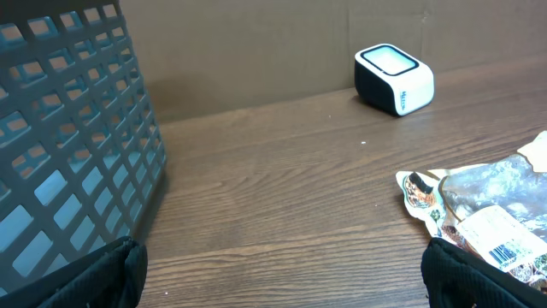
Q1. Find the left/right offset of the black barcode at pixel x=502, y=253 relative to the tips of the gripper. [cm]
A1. Right by 17.7 centimetres

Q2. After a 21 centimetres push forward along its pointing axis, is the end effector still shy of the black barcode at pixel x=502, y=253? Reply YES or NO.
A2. NO

